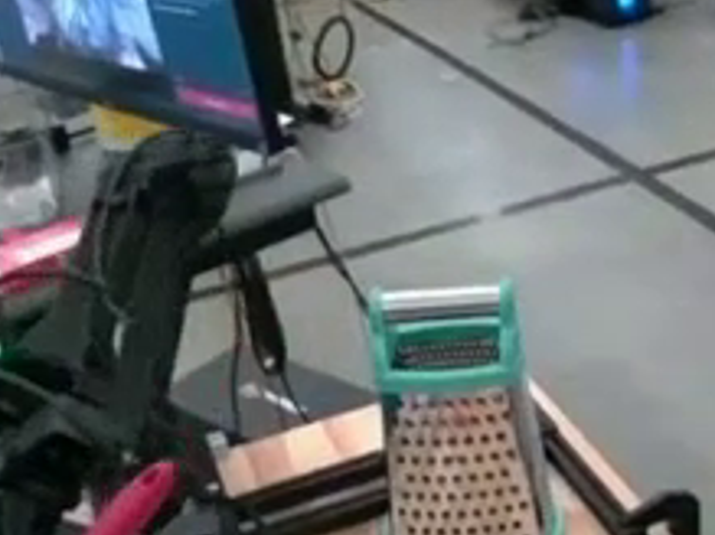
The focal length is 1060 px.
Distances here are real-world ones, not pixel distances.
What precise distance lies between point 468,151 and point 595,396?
168.8cm

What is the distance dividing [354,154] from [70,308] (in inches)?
135.24

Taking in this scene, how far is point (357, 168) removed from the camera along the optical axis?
4071 millimetres

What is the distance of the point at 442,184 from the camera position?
3.799m

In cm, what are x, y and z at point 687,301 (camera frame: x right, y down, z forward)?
(90.6, 9.5, 284.8)

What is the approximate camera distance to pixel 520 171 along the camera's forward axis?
12.490 feet

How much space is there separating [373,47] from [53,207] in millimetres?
4201

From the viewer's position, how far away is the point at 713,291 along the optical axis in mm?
2877

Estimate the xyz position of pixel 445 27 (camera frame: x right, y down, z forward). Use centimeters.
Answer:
(46.1, -121.5, 552.9)

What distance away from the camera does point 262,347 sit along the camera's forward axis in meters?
1.822

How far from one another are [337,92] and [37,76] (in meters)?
3.439

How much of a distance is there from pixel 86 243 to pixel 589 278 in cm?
237.6

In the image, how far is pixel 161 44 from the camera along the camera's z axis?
1166mm

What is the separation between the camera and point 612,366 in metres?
2.634

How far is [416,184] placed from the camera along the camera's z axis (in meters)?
3.835

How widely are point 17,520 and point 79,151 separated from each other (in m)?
0.972

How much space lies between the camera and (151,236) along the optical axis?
847 mm

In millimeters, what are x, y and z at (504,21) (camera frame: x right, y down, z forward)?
(756, -1242, 5478)
